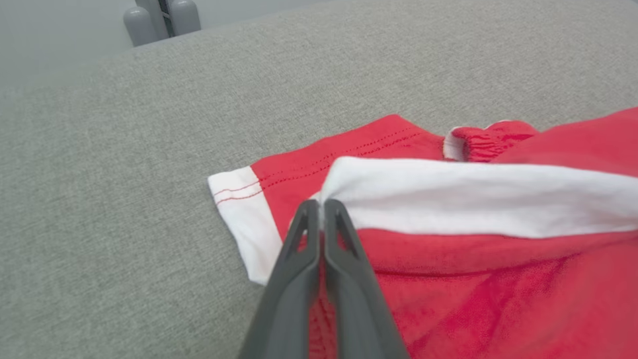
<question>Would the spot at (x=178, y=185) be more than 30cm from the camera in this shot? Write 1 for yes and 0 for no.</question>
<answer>0</answer>
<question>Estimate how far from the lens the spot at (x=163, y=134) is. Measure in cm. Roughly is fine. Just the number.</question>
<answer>19</answer>
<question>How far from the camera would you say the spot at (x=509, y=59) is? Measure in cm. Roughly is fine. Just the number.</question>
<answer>26</answer>
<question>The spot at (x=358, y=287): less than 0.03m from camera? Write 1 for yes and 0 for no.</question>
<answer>0</answer>
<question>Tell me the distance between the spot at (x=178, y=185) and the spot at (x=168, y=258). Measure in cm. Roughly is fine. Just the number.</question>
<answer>4</answer>
